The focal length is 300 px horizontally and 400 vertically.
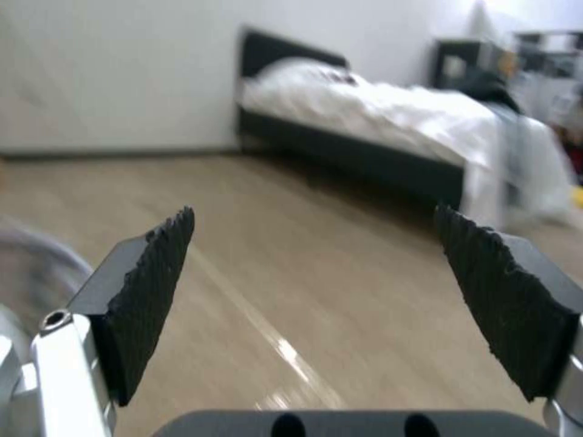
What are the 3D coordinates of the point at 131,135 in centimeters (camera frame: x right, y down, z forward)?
(-118.5, -47.3, 217.1)

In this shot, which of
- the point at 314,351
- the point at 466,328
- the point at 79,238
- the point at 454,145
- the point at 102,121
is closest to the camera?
the point at 314,351

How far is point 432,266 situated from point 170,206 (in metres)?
1.290

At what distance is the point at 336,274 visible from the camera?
1159mm

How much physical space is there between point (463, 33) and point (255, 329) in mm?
6067

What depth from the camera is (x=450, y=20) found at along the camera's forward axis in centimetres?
488.2

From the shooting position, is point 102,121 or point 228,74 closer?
point 102,121

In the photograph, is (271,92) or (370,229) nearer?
(370,229)

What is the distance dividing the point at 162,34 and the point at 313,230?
1.640m

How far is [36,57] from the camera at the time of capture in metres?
1.751

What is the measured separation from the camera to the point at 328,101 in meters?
1.908

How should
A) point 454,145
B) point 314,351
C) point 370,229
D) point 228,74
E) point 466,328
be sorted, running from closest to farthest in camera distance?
point 314,351 < point 466,328 < point 454,145 < point 370,229 < point 228,74

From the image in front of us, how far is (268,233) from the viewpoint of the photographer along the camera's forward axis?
1.397 m

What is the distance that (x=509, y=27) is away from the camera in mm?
4471

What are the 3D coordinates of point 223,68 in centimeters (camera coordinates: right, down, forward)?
(-58.7, -97.8, 252.7)

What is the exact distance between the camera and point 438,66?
15.752ft

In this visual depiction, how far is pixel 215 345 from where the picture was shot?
0.768 m

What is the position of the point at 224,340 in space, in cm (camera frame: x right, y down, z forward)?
(-18.1, 23.9, 78.8)

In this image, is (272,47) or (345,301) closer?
(345,301)

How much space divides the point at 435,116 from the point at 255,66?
174.3 cm

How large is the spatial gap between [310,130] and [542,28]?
14.859 ft

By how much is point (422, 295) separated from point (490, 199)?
0.492 m

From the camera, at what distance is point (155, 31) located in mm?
2126
